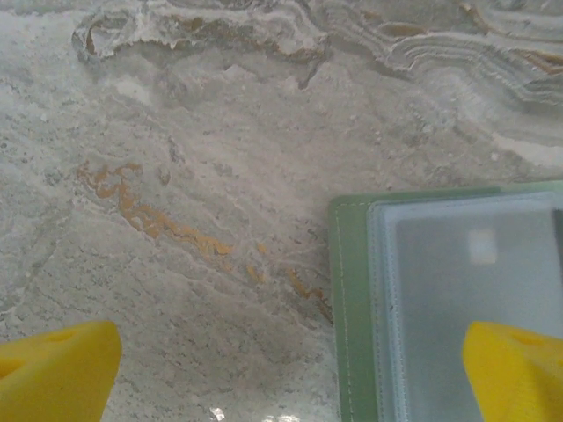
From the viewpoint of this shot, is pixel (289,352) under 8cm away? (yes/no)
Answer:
no
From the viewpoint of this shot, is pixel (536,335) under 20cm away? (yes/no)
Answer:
yes
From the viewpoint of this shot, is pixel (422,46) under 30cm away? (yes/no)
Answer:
yes
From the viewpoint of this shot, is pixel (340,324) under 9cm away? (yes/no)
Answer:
no
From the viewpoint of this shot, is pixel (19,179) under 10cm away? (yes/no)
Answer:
no
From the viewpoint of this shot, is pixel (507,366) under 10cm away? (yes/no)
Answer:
yes
